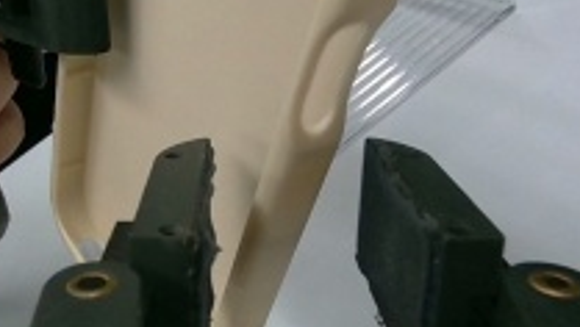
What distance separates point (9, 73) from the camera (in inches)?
7.84

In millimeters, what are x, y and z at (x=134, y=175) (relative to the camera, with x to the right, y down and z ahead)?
(-39, 3, 148)

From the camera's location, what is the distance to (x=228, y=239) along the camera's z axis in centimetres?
12.0

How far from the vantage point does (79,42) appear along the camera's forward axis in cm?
12.4

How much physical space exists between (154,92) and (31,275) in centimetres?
28.2

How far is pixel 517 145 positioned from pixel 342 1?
0.221 metres

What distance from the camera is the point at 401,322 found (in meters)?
0.083

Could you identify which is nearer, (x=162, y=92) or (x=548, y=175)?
(x=162, y=92)

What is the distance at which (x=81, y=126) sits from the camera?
16.1 centimetres

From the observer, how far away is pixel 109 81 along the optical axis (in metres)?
0.149

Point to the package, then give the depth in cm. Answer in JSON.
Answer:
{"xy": [437, 1], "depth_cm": 39.0}

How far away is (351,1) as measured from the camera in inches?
3.23

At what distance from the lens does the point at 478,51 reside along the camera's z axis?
1.116ft

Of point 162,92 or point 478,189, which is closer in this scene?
point 162,92

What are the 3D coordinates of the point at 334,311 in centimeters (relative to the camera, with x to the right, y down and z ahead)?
(1.8, 6.2, 25.8)

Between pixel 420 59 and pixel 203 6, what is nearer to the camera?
pixel 203 6

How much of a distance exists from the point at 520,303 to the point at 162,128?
0.089 meters

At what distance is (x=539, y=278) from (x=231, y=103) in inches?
2.44
